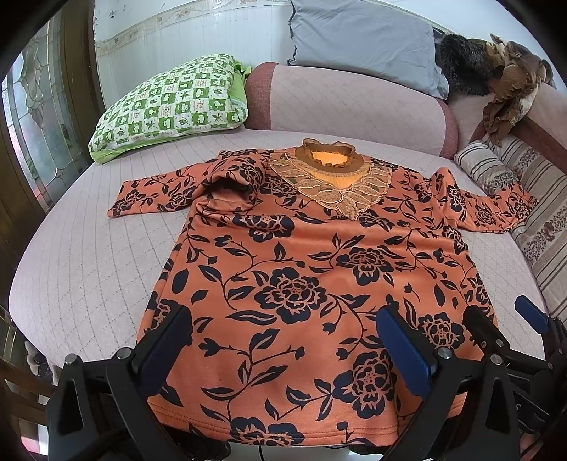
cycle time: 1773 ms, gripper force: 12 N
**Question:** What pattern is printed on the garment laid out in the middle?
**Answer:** black flowers and leaves

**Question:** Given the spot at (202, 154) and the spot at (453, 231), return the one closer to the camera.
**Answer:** spot at (453, 231)

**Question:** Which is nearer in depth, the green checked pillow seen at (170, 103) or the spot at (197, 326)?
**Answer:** spot at (197, 326)

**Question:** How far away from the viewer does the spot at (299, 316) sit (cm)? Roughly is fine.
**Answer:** 22

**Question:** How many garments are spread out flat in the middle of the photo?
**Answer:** There is one garment spread out.

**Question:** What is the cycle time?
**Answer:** 1773 ms

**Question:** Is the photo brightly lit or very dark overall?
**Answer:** brightly lit

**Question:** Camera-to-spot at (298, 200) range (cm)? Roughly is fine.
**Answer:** 36

